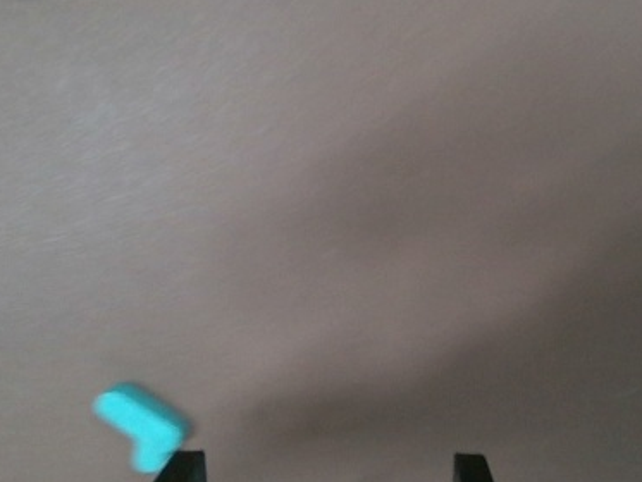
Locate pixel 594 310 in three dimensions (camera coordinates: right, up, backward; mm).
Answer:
(81, -21, -191)

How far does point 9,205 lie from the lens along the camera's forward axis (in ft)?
0.64

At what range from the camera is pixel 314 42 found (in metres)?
0.18

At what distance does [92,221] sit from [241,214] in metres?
0.04

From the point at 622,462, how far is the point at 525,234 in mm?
78

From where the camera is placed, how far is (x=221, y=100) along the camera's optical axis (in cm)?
18.8

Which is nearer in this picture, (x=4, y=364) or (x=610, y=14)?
(x=610, y=14)

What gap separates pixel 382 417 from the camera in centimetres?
19.8

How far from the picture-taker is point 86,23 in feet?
0.61

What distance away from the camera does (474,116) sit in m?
0.18

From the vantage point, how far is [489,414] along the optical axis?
0.643 ft

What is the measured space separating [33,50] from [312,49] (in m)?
0.08

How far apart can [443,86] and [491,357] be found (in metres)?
0.08

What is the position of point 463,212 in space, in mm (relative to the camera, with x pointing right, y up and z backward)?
(41, 8, -189)

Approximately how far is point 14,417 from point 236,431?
0.213 feet

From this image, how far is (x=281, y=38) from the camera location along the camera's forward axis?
185 millimetres

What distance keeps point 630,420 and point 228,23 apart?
166mm

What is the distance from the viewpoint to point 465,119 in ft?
0.61

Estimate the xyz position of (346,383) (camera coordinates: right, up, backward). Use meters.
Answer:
(0.008, -0.042, -0.197)
